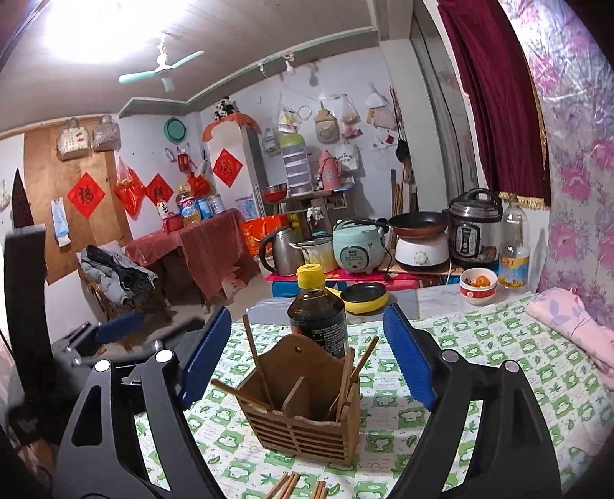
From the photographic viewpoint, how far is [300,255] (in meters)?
1.114

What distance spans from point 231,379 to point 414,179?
2223 mm

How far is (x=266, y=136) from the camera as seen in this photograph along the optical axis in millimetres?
2488

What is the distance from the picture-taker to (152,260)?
1.650 metres

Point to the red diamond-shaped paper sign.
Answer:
(86, 195)

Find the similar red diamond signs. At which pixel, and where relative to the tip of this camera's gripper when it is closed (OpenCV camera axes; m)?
(227, 167), offset (-0.889, -0.902, 2.294)

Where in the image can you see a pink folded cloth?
(571, 322)

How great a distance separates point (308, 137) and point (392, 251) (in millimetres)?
1819

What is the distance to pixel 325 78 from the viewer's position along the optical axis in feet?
6.790

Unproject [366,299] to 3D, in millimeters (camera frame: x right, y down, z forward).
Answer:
(172, 159, 667)

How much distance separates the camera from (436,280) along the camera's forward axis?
31.27 inches

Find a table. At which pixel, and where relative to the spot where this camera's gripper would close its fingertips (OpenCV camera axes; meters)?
[479,356], offset (0.346, 0.188, 0.214)

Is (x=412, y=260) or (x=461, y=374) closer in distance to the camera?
(x=461, y=374)

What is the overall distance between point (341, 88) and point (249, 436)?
2.676 meters

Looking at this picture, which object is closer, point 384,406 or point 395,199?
point 384,406

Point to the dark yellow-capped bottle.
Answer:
[319,318]

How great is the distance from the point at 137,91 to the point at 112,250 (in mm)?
1572

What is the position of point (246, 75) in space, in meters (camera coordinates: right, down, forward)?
(-0.671, -1.872, 2.040)

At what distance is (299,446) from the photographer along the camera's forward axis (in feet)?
0.765

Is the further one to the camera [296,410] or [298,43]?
[298,43]

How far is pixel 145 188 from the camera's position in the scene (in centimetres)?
215.1

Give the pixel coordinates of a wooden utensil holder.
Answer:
(307, 418)

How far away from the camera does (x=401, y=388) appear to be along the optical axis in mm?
347
